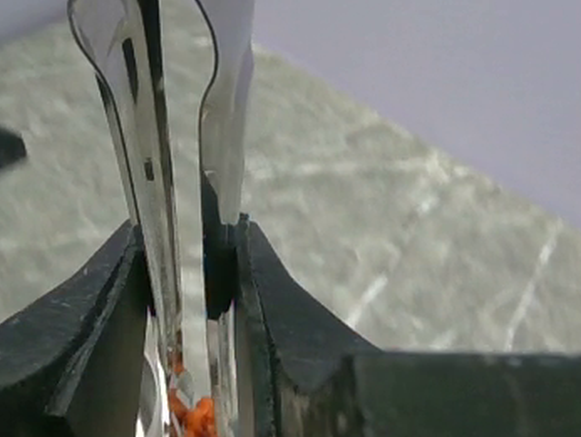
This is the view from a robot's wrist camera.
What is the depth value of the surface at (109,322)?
0.090 m

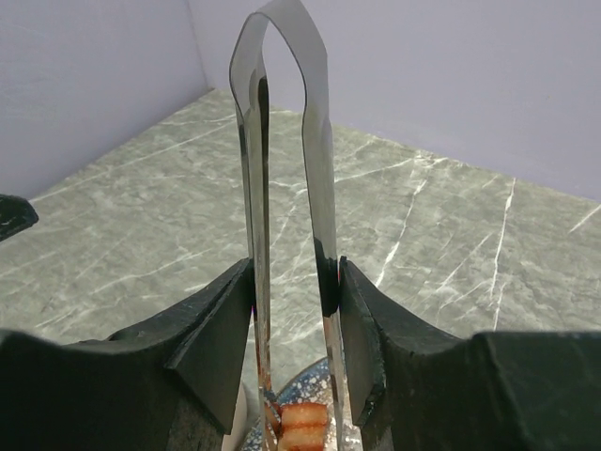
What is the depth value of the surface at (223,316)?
0.100 m

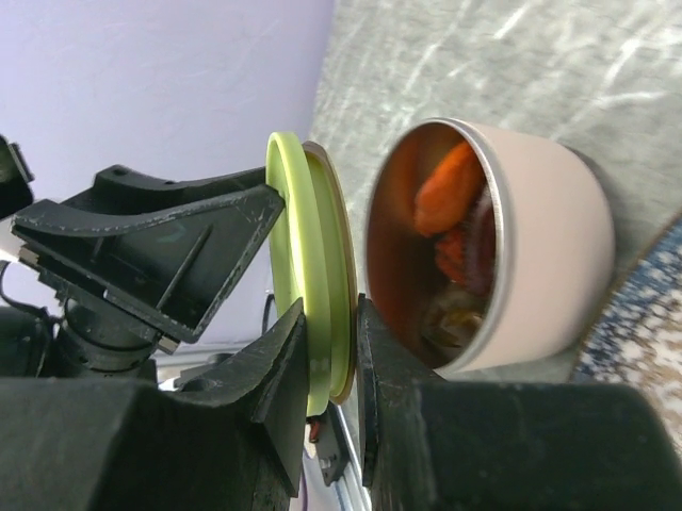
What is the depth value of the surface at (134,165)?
0.562 m

